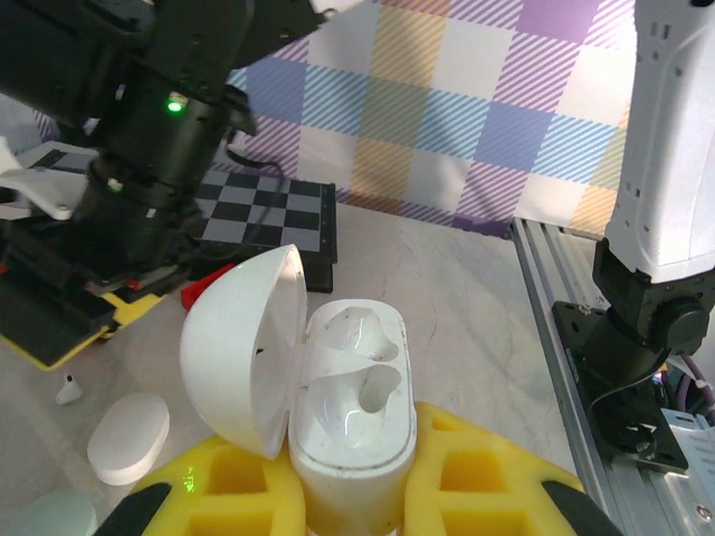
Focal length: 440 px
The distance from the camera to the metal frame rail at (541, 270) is 57.4 cm.
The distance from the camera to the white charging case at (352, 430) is 7.0 cm.
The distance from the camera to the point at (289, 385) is 7.7 cm.
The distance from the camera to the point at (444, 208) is 70.4 cm.
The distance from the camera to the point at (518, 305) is 50.7 cm.
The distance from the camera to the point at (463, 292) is 51.1 cm.
